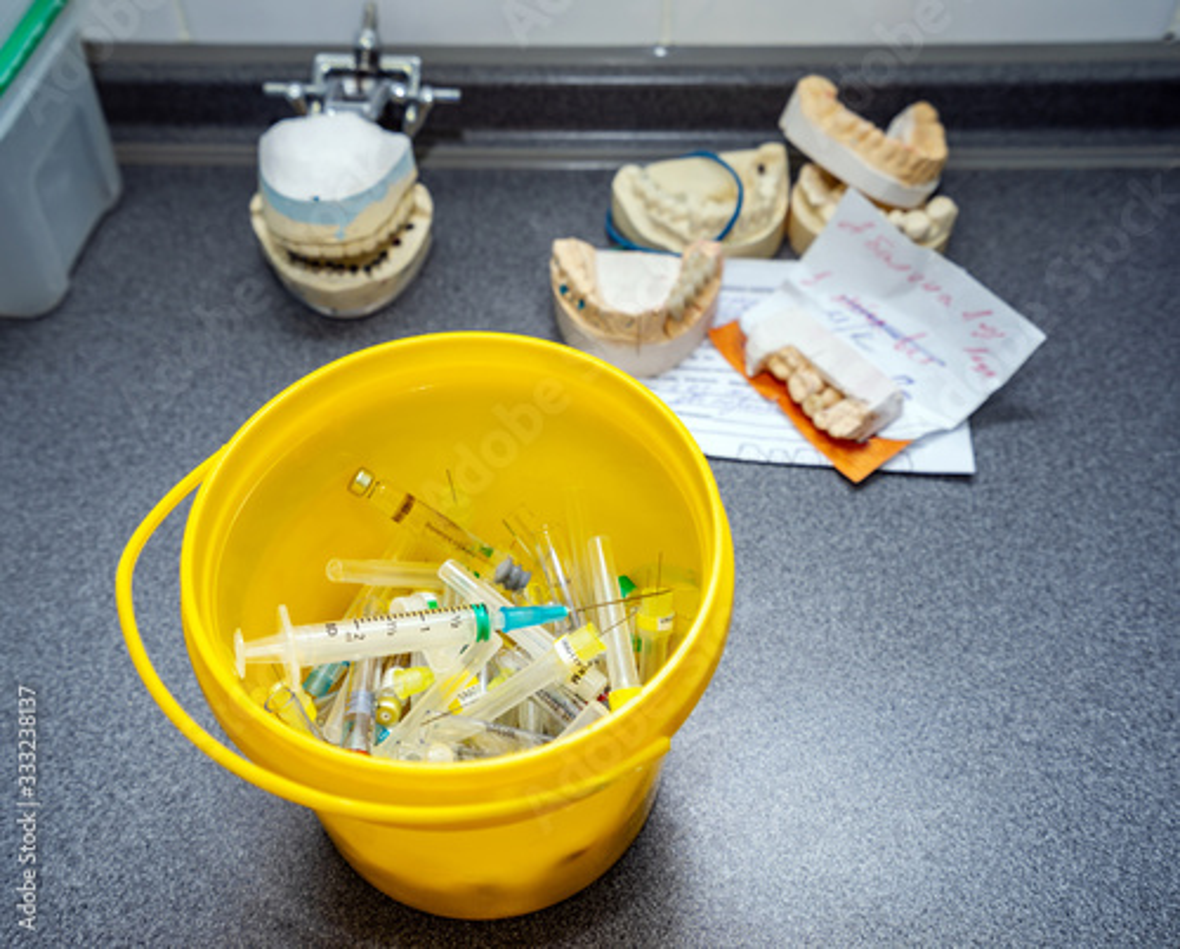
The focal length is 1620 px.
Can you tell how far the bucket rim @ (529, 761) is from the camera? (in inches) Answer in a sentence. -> The camera sees the bucket rim @ (529, 761) at a depth of 18.0 inches.
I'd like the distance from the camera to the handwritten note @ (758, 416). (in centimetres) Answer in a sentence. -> The handwritten note @ (758, 416) lies at roughly 69.5 centimetres from the camera.
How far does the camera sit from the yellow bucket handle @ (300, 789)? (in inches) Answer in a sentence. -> The estimated depth of the yellow bucket handle @ (300, 789) from the camera is 18.0 inches.
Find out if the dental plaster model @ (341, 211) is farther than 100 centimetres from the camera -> no
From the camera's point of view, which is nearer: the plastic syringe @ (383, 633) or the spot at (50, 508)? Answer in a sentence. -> For the plastic syringe @ (383, 633) versus the spot at (50, 508), closer to the camera is the plastic syringe @ (383, 633).
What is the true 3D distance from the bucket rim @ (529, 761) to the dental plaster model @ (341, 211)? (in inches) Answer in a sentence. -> The distance of the bucket rim @ (529, 761) from the dental plaster model @ (341, 211) is about 11.8 inches.
